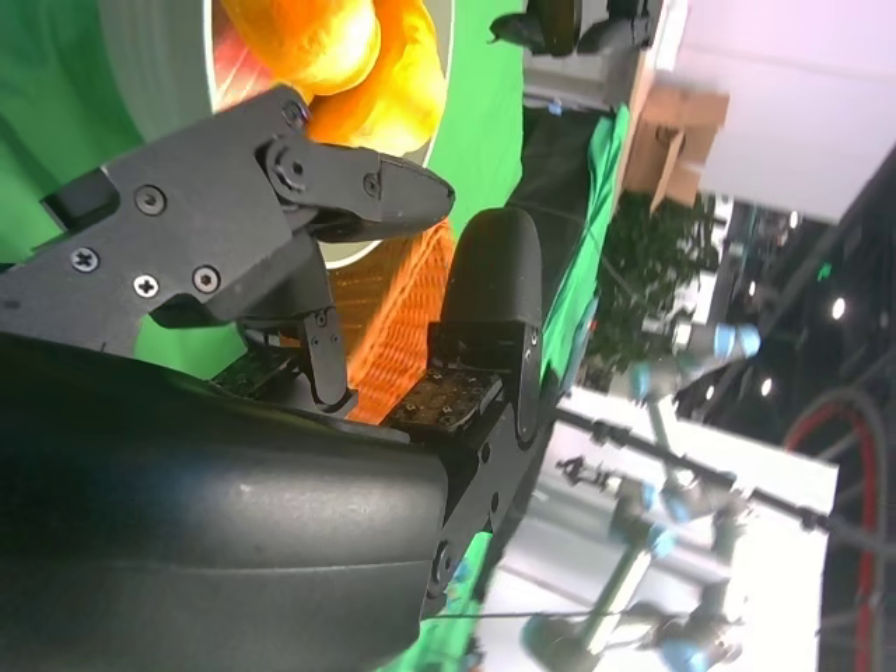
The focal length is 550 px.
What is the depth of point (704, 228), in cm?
418.8
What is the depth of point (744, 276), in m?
5.165
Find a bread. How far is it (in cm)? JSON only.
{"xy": [336, 56], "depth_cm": 21.2}
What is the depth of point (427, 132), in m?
0.270
